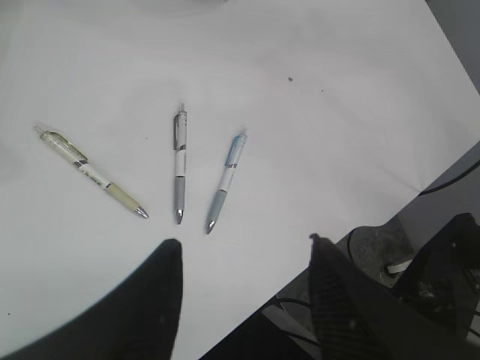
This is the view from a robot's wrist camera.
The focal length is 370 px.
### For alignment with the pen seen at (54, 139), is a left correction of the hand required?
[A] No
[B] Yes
B

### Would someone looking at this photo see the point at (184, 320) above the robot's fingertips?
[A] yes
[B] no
B

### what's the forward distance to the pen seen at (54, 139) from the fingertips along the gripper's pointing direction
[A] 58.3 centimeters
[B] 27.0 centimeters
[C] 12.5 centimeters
B

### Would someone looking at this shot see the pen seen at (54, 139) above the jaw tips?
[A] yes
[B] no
A

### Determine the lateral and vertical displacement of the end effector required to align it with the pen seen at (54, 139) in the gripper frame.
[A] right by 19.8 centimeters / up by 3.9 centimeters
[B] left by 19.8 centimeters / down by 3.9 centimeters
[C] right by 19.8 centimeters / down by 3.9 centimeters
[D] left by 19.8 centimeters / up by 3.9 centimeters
B

